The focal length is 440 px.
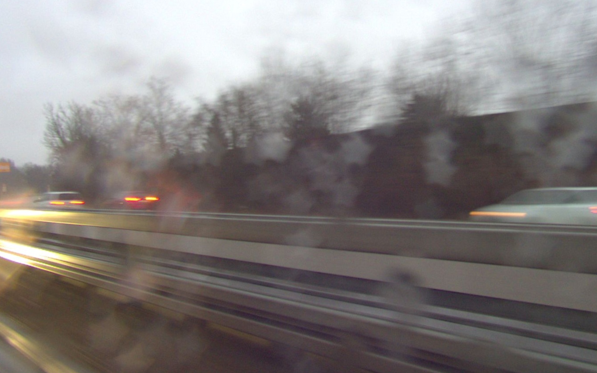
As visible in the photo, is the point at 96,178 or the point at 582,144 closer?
the point at 582,144

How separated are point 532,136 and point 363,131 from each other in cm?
1101

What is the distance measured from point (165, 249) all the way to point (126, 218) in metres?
6.80

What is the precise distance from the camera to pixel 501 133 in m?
22.9

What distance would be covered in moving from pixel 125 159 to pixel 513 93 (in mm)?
37428

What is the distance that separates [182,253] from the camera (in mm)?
10627

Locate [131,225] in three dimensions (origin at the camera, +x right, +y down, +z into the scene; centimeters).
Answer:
(-180, 41, 495)

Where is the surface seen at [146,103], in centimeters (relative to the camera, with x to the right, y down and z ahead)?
(-1456, -774, 4368)

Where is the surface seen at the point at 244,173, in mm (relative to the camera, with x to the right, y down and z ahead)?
(-3837, -902, 32257)

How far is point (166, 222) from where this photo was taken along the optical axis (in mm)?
4458

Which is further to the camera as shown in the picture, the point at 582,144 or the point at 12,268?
the point at 582,144

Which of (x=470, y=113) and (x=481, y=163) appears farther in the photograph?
(x=470, y=113)

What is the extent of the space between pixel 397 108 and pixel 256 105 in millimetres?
12713

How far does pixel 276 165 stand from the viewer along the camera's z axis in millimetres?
32686

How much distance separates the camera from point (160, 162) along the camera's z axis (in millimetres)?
42020

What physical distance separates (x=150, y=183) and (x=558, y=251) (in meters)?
46.0

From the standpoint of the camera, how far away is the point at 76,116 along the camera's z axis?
60589 mm

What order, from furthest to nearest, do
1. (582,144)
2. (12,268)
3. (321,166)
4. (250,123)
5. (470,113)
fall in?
1. (250,123)
2. (321,166)
3. (470,113)
4. (582,144)
5. (12,268)

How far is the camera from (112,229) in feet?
17.1

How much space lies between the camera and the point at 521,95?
58.3ft

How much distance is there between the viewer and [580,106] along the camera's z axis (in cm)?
2020

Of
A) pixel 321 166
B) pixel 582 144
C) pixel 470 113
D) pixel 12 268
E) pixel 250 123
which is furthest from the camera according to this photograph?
pixel 250 123

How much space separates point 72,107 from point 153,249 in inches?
2753
